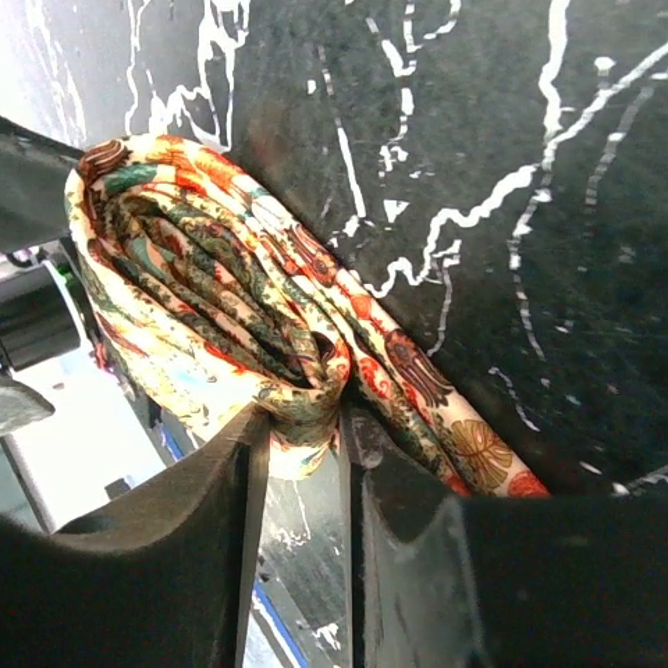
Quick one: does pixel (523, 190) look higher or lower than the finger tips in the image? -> higher
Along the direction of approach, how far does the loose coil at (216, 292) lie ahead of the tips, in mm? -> roughly 24 mm
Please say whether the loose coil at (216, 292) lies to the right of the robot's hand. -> nope
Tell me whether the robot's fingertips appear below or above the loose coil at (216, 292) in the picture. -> below
